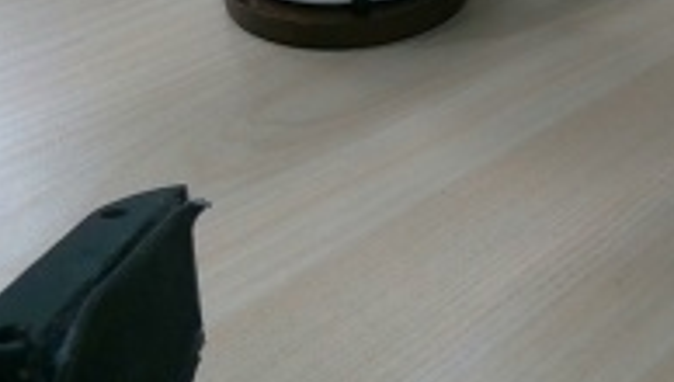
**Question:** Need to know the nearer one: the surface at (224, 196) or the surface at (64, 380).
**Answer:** Looks like the surface at (64, 380).

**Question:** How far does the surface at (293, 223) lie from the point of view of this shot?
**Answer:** 22.2 centimeters from the camera.

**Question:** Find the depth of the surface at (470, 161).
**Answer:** The depth is 23.6 centimeters.

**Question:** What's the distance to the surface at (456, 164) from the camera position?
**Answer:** 23.5 centimeters from the camera.

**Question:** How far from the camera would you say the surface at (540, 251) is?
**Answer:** It's roughly 20.3 centimeters from the lens.

